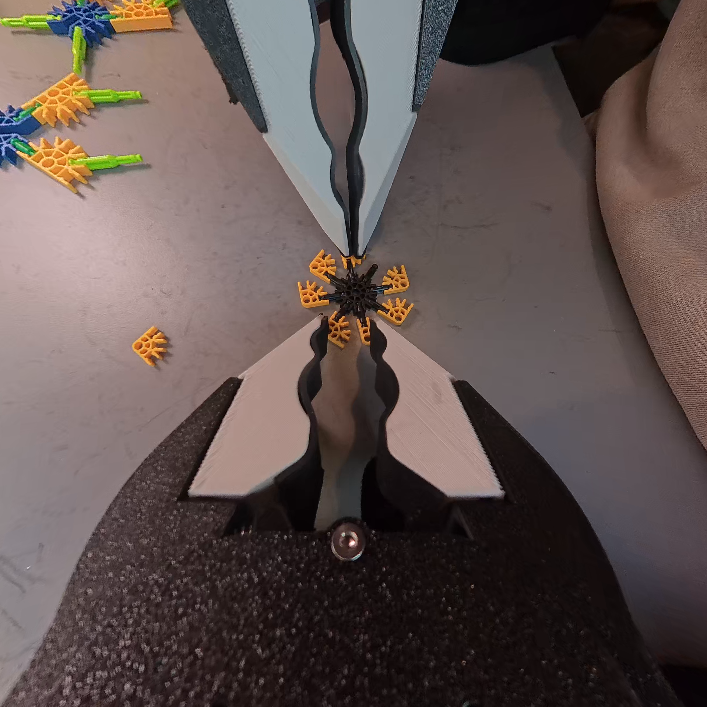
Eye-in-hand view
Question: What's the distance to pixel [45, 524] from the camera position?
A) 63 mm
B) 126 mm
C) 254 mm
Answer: B)

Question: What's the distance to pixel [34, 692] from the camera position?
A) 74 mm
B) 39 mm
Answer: B)

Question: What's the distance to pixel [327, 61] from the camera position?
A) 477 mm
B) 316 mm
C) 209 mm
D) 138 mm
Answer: C)

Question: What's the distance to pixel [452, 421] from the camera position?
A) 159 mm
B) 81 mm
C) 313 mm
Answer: B)

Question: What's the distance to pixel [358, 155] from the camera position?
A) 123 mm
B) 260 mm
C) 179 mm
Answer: A)

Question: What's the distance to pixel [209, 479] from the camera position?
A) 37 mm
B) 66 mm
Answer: B)

